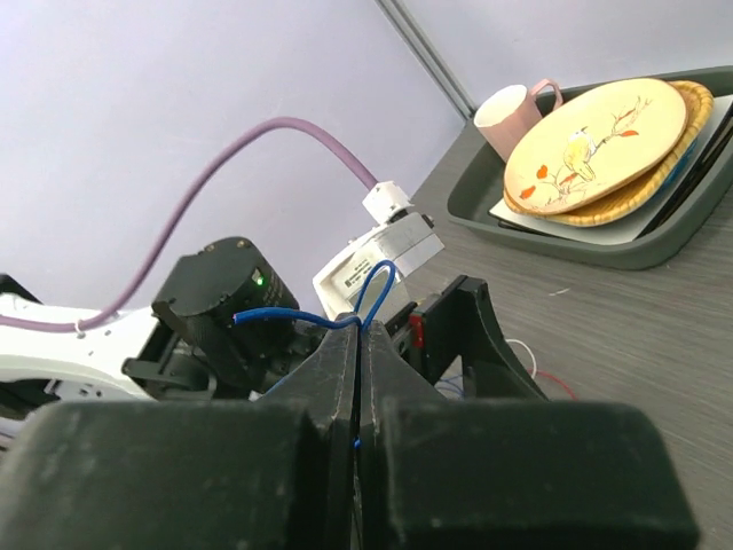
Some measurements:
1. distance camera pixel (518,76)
81.0 centimetres
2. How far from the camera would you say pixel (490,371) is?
27.4 centimetres
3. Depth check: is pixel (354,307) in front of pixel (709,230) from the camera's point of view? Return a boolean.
true
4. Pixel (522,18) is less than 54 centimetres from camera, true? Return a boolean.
false
